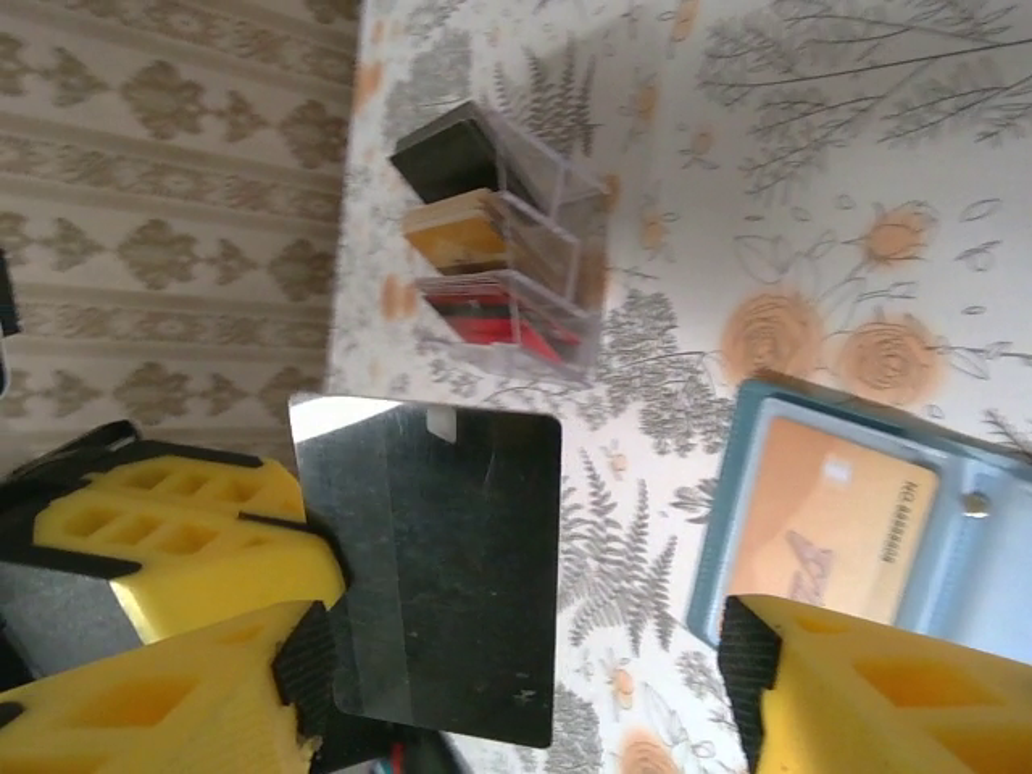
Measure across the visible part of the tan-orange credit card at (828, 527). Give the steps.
Physical size ≈ 5.4 cm
Opposite edges: (748, 503), (914, 554)
Size in pixels = √((914 − 748)² + (554 − 503)²) = 174 px
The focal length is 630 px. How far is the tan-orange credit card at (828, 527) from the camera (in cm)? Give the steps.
Depth = focal length × physical size / size in pixels = 630 × 5.4 / 174 = 19.6 cm
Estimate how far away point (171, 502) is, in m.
0.138
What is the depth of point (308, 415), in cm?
12.3
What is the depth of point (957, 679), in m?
0.066
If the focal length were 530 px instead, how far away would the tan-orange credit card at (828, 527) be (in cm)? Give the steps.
Depth = focal length × physical size / size in pixels = 530 × 5.4 / 174 = 16.4 cm
